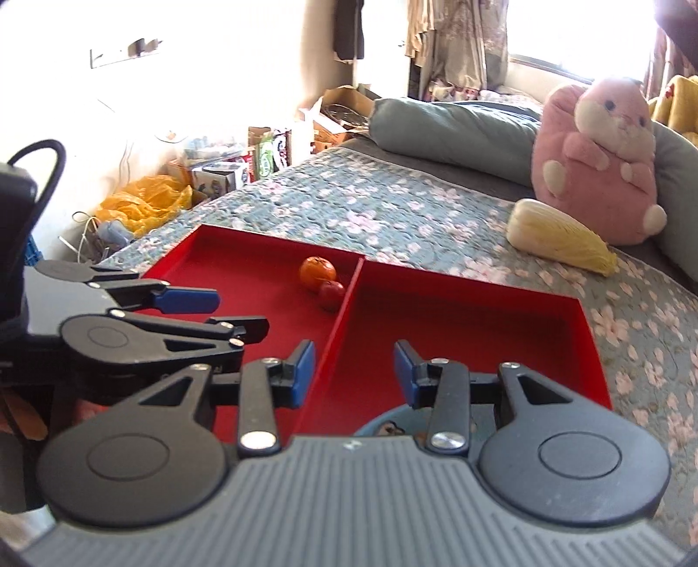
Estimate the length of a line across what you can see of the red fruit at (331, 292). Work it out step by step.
True size ≈ 3.0 cm
Opposite edges: (324, 307), (337, 282)
Size in pixels = √((337 - 324)² + (307 - 282)²) = 28 px
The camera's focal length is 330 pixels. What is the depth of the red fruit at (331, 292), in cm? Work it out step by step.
Depth = focal length × true size / size in pixels = 330 × 3.0 / 28 = 35.4 cm
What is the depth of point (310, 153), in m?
1.812
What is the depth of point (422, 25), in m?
1.543
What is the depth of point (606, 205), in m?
0.462
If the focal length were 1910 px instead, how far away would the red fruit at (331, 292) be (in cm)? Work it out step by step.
Depth = focal length × true size / size in pixels = 1910 × 3.0 / 28 = 204.6 cm
